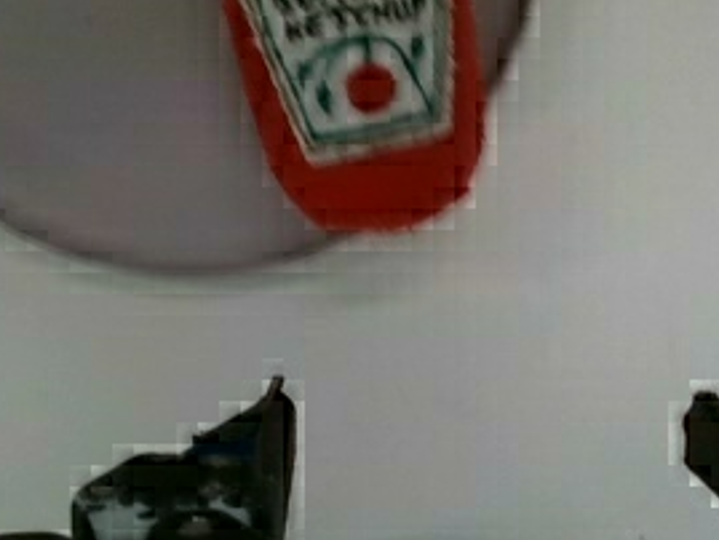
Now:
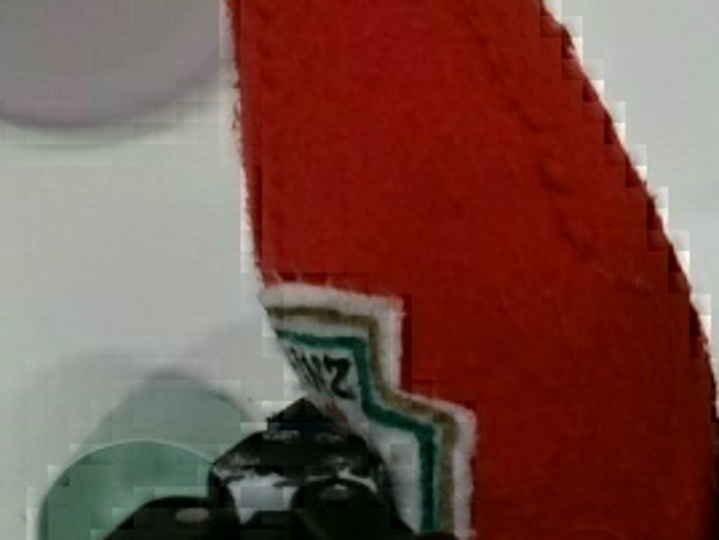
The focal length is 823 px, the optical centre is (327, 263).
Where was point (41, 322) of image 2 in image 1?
out of view
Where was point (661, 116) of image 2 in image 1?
out of view
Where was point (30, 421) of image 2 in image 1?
out of view
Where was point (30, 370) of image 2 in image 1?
out of view
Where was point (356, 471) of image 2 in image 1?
on the gripper
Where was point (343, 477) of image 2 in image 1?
on the gripper
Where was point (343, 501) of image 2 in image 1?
on the gripper
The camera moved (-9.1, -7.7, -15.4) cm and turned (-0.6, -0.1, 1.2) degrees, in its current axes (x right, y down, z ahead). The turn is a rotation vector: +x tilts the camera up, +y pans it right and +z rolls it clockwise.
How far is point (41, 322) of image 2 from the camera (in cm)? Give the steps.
Match in image 1: out of view, so can't triangulate
Depth ≈ 43.5 cm
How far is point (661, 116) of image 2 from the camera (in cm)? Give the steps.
Match in image 1: out of view, so can't triangulate
Depth ≈ 44.7 cm
